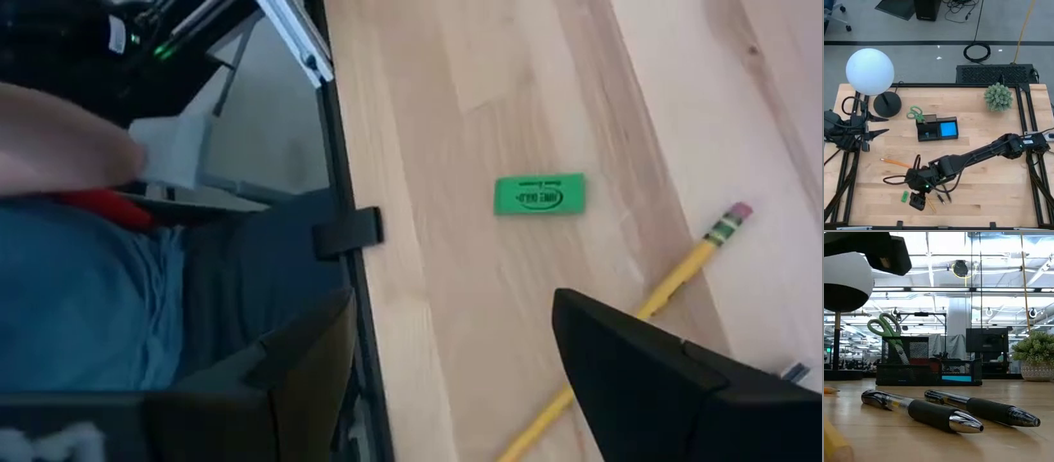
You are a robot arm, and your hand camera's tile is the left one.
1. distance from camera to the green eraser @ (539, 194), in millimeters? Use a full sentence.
The green eraser @ (539, 194) appears at a camera distance of 216 millimeters.
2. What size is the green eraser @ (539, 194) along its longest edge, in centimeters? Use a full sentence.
At full length, the green eraser @ (539, 194) measures close to 4.6 centimeters.
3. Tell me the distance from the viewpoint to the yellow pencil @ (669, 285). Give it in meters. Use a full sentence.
The yellow pencil @ (669, 285) lies at roughly 0.183 meters from the camera.
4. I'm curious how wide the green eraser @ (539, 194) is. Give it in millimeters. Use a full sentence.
The span of the green eraser @ (539, 194) from edge to edge is 20 millimeters.
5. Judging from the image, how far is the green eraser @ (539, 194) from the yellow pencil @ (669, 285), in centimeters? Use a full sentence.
A straight line from the green eraser @ (539, 194) to the yellow pencil @ (669, 285) would be 7.3 centimeters long.
